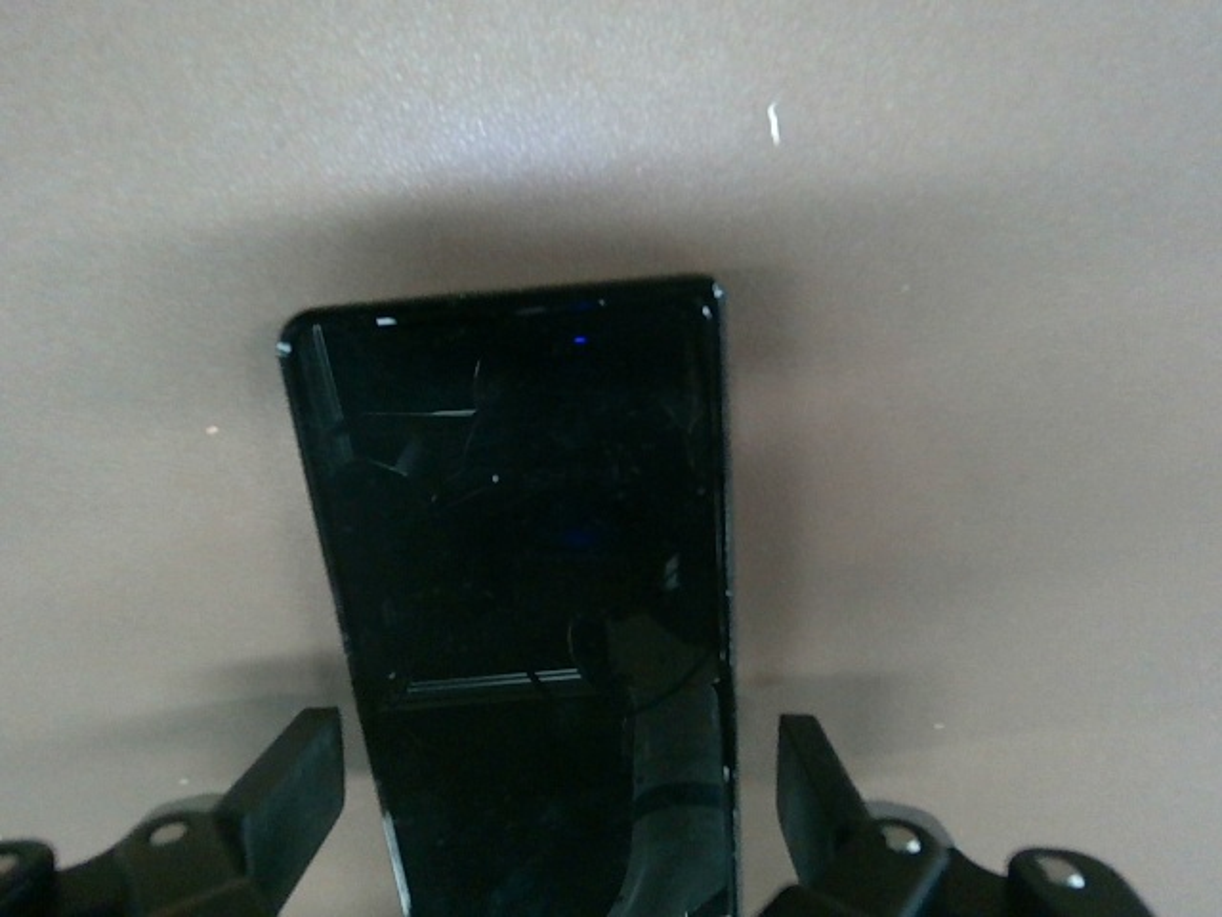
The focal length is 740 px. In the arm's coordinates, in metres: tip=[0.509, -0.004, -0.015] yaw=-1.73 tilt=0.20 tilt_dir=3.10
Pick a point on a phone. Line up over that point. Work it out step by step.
Phone: at (516, 449)
Where the gripper would land: (567, 730)
Gap right in the picture ≈ -0.005 m
Gap up in the picture ≈ 0.073 m
Picture right, in the arm's axes = (cos(yaw), sin(yaw)) = (cos(-1.73), sin(-1.73)) = (-0.159, -0.987)
Picture up, in the arm's axes = (-sin(yaw), cos(yaw)) = (0.987, -0.159)
Move = gap right × picture right + gap up × picture up = -0.005 × (-0.159, -0.987) + 0.073 × (0.987, -0.159) = (0.073, -0.007) m
Target = tip + move = (0.509, -0.004) + (0.073, -0.007) = (0.582, -0.011) m
Distance to move = √(0.073² + (-0.007)²) = 0.073 m
Lined up already (within 0.02 m)? 0.073 ≥ 0.02, so no
